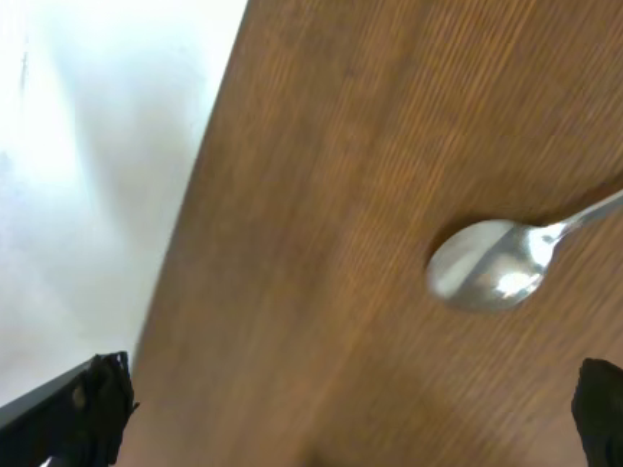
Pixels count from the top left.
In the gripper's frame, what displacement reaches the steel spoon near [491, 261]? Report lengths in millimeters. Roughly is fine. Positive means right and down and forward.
68, 44, 121
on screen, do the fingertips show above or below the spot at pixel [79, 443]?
above
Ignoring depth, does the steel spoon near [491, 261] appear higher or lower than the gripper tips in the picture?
higher
